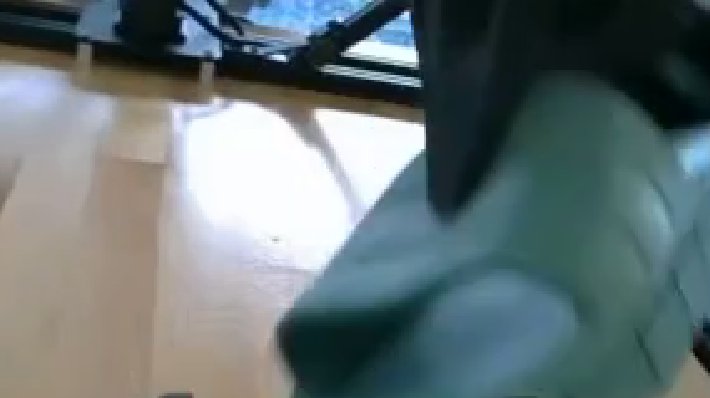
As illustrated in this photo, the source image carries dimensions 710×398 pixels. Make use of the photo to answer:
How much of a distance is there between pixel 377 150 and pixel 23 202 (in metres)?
0.31

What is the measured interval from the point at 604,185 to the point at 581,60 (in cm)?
4.2

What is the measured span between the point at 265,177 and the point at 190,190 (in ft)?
0.21

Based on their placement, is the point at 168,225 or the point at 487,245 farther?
the point at 168,225

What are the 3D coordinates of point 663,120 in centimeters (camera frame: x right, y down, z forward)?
(8.8, -2.2, 24.8)

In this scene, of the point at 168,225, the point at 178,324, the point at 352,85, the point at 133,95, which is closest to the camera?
the point at 178,324

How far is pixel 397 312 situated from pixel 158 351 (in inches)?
9.35

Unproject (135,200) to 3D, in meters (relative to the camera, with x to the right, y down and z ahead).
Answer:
(-0.143, 0.001, 0.516)

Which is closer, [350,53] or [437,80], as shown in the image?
[437,80]

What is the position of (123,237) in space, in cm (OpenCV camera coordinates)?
(-14.0, 2.3, 47.3)

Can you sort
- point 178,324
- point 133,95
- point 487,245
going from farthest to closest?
1. point 133,95
2. point 178,324
3. point 487,245

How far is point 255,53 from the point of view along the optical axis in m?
0.76

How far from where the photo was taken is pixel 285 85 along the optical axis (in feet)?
2.54

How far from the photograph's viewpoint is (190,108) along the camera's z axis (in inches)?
26.57

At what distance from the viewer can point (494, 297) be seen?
18.1 cm

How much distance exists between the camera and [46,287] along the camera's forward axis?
1.349ft

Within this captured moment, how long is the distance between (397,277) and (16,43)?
0.62 metres

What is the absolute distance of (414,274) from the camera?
0.19m

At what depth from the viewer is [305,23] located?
0.81 m

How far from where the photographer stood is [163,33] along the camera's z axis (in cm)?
72.1

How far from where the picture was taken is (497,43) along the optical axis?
21.5cm

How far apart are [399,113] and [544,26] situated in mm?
571
